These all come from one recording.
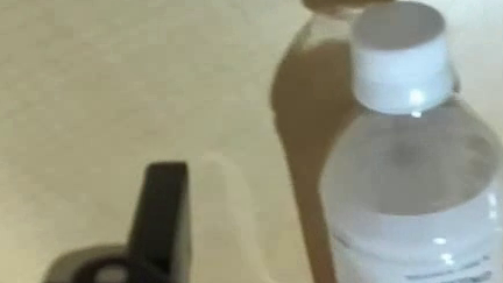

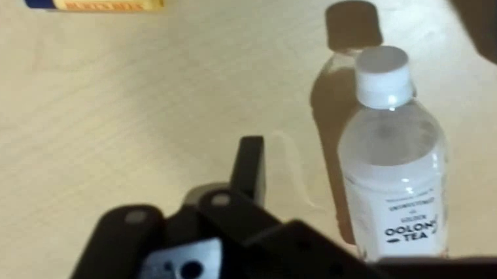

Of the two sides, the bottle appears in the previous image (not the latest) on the right.
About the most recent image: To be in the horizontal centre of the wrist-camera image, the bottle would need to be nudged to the left.
